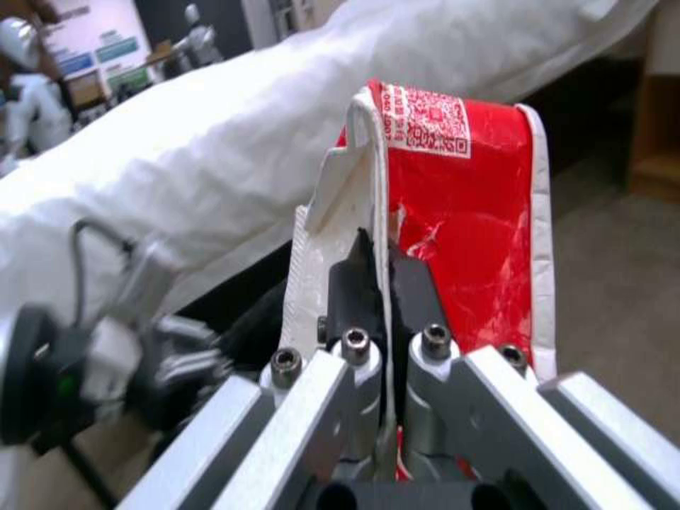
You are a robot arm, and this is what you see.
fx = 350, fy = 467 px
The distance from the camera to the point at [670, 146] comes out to 103.5 cm.
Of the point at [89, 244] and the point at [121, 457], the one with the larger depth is the point at [121, 457].
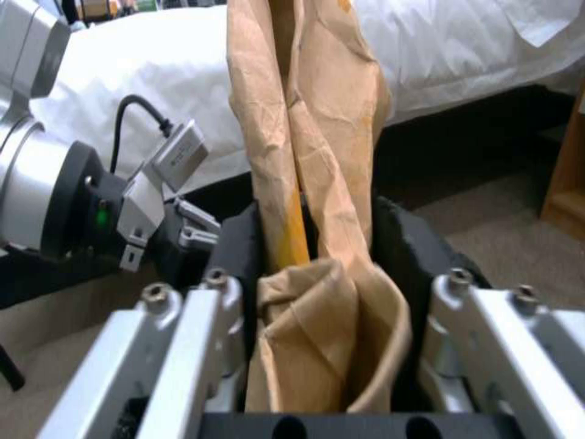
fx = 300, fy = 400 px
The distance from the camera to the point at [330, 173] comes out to 11.4 cm.
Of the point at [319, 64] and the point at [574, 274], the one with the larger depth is the point at [574, 274].
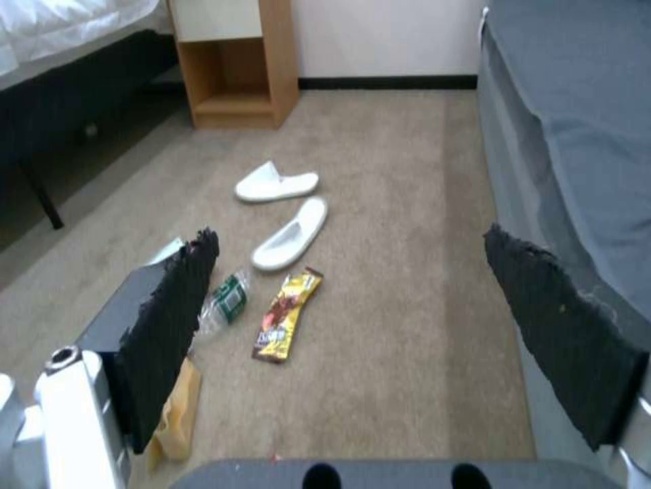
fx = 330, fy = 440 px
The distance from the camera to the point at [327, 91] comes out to 162.8 cm.
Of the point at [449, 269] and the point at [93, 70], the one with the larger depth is the point at [93, 70].
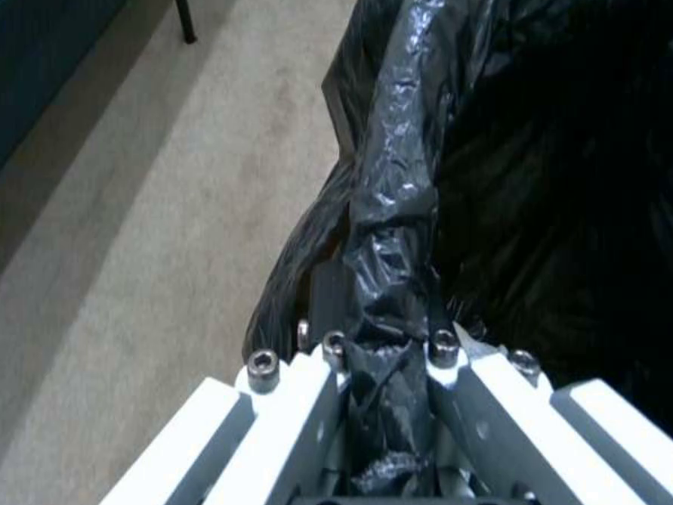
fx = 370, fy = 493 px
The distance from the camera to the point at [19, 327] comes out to 54.7 cm.
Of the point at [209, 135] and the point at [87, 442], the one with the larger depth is the point at [209, 135].
